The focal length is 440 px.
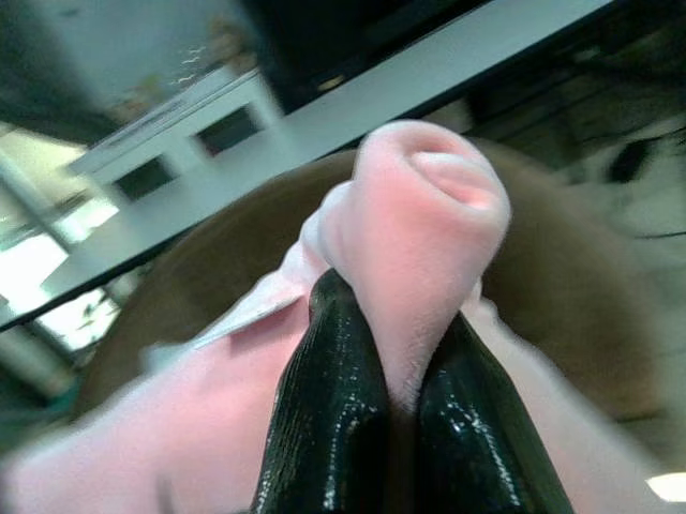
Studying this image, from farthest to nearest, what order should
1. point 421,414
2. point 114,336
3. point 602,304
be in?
point 114,336
point 602,304
point 421,414

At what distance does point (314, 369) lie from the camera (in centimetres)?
6.1

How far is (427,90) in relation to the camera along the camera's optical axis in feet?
2.777

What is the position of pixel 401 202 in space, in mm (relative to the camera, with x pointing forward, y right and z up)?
(62, 8, 7)

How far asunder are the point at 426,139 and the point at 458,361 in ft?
0.119

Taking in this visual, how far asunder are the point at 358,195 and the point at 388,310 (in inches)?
0.72

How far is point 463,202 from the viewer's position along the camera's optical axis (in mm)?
65

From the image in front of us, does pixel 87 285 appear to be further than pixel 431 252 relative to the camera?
Yes

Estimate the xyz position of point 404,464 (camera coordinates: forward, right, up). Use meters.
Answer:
(0.061, 0.009, -0.030)

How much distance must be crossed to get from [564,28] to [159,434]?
0.883m

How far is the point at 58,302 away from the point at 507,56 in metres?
1.065

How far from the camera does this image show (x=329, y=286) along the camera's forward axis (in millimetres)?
77

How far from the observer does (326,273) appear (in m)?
0.089

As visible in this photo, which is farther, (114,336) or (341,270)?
(114,336)

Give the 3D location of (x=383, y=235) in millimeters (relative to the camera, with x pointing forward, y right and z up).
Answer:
(63, 6, 3)

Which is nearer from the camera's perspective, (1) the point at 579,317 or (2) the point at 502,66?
(1) the point at 579,317

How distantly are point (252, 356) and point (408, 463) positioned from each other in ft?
0.194

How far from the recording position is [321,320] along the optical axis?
69mm

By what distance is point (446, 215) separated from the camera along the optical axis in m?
0.060

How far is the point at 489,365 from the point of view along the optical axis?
0.062m

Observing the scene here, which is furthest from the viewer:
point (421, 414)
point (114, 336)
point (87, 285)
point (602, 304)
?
point (87, 285)

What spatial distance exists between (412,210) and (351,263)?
0.58 inches

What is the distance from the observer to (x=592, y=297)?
473mm
